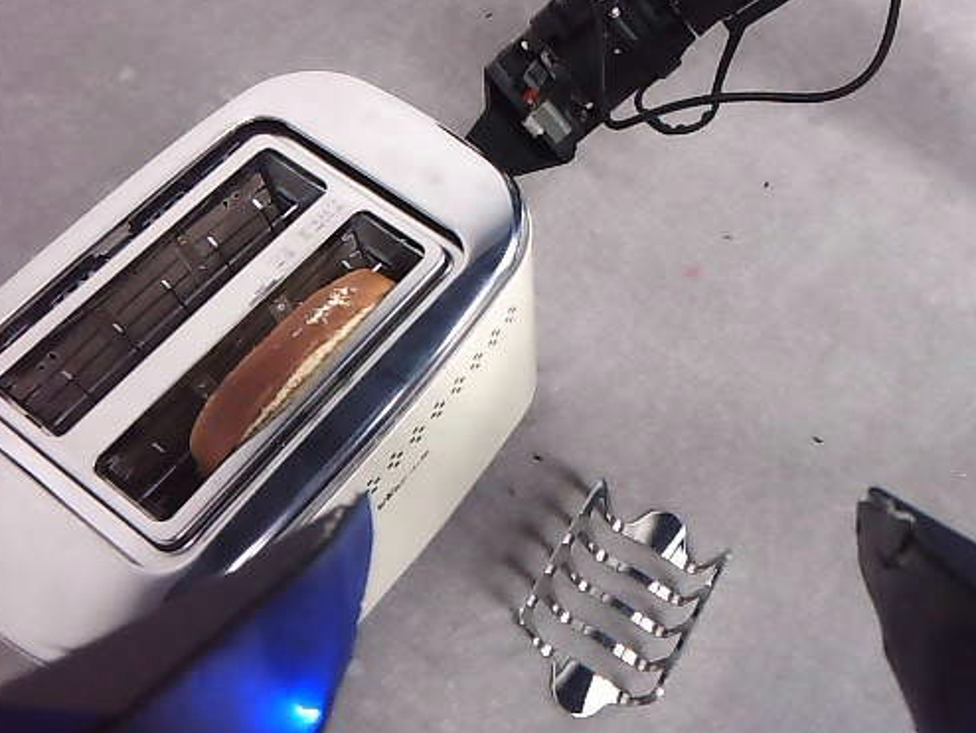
**What distance is the rack from the camera at?**
48.6cm

**Does a 20cm opening suffice to grasp the rack across its width?**
Yes

